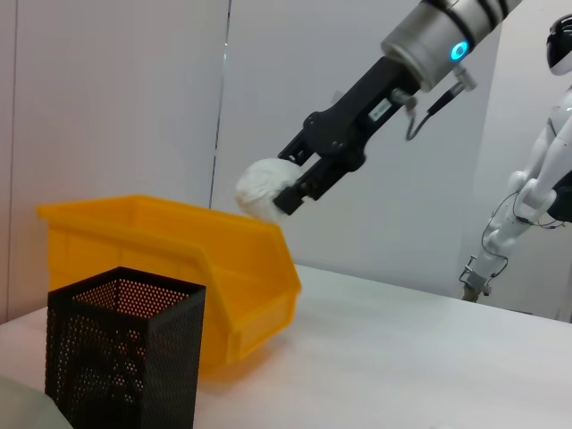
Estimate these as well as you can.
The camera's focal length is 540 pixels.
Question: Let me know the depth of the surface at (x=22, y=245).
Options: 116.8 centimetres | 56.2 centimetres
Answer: 56.2 centimetres

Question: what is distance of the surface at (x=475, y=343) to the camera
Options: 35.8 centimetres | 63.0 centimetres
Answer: 63.0 centimetres

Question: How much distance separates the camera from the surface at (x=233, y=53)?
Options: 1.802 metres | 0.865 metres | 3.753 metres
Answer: 0.865 metres

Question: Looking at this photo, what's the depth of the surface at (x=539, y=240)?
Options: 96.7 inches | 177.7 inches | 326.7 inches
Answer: 96.7 inches

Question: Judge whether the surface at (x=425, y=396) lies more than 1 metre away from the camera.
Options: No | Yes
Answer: No

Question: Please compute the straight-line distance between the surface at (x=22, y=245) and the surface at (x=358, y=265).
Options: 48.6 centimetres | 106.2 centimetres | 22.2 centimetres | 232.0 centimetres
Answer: 48.6 centimetres

